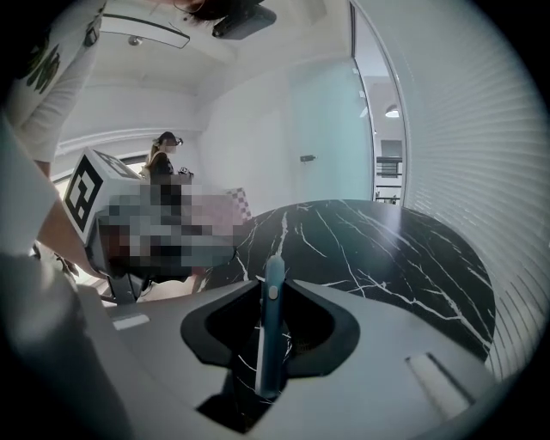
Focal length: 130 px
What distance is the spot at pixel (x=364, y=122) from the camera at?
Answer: 3.8ft
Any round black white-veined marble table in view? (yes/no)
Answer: Yes
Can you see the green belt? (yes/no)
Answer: No
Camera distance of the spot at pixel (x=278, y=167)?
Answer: 6.0ft
